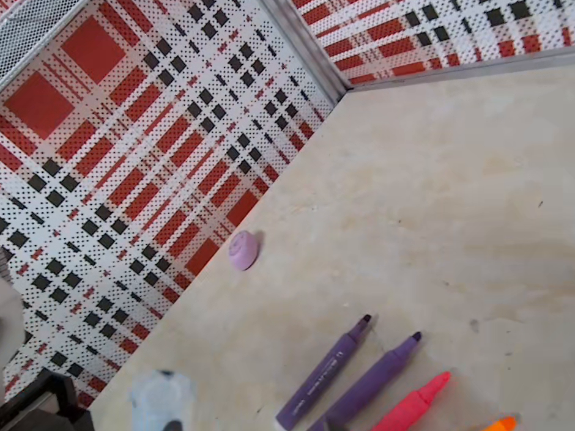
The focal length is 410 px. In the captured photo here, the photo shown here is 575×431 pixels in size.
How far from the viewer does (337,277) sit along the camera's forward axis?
45.3 cm

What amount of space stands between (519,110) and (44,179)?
632 millimetres

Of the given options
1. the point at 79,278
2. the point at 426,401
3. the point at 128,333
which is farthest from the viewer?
the point at 128,333

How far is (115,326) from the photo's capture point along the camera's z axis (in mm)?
690

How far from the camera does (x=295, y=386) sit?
0.391m

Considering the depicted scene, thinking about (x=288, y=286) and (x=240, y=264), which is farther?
(x=240, y=264)

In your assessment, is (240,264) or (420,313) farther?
(240,264)

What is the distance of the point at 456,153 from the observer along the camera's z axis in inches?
18.06

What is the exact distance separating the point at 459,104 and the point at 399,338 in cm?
29.5

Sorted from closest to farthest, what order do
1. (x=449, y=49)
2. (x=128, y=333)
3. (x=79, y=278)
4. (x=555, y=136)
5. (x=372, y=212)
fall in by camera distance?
1. (x=555, y=136)
2. (x=372, y=212)
3. (x=449, y=49)
4. (x=79, y=278)
5. (x=128, y=333)

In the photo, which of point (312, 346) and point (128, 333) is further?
point (128, 333)

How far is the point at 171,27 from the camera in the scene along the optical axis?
66.3 centimetres

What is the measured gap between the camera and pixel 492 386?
286 millimetres

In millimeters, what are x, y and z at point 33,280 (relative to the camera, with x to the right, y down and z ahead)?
(-402, 95, 614)

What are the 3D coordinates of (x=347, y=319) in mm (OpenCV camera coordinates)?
(56, 94, 405)

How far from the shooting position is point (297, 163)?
2.290ft

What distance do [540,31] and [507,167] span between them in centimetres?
21.2

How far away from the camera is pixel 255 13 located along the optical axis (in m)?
0.733

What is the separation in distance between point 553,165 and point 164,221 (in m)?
0.558

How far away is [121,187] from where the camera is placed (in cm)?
66.1

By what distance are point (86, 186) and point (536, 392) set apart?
0.618m

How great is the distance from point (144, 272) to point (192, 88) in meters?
0.310

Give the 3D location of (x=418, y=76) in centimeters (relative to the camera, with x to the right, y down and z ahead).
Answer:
(19.9, -20.1, 65.8)
